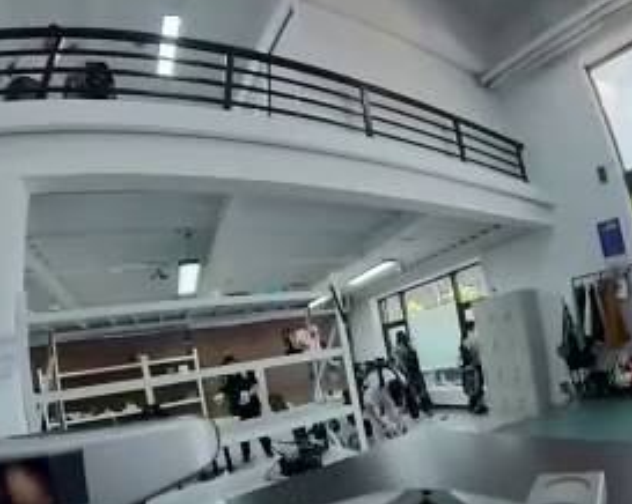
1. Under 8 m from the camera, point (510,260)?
Yes
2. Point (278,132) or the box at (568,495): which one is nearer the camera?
The box at (568,495)
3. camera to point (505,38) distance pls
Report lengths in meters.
3.485 m
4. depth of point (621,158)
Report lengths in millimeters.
2501 mm
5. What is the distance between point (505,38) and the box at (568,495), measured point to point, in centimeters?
472.5 cm
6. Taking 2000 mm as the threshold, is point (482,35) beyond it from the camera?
Yes
